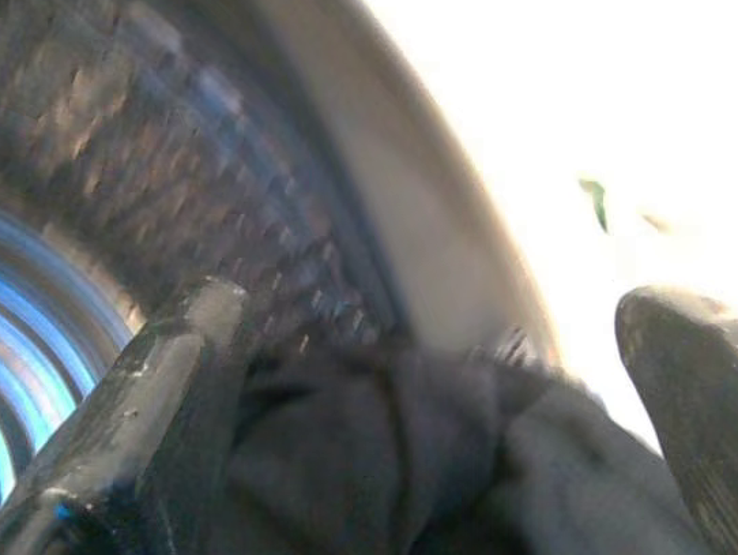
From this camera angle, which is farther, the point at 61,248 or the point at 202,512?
the point at 61,248

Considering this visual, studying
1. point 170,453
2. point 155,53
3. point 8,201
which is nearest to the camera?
point 170,453

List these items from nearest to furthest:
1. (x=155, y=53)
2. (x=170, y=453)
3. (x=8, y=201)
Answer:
(x=170, y=453), (x=155, y=53), (x=8, y=201)

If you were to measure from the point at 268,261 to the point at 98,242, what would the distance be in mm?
199

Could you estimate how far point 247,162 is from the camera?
388 mm

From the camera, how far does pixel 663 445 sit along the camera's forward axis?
8.7 centimetres

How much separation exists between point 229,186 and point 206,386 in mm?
362

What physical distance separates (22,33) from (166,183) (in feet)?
0.457

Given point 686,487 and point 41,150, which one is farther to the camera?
point 41,150

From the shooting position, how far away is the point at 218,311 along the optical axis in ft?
0.270

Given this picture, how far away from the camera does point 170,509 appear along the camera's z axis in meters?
0.065

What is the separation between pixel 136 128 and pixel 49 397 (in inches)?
12.43

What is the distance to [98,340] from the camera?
560 mm

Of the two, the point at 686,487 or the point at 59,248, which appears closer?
the point at 686,487

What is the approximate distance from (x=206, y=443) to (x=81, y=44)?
0.385 m

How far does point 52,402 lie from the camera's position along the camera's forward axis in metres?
0.572

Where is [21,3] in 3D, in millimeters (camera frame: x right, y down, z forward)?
(-219, -173, 345)

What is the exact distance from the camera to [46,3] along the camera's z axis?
13.55 inches

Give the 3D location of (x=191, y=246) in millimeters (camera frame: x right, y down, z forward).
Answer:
(-152, -27, 478)

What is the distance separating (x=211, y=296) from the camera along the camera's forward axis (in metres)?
0.086

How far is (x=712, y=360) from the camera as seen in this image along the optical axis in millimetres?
73

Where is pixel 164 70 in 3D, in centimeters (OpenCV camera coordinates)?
(-13.9, -14.1, 37.2)
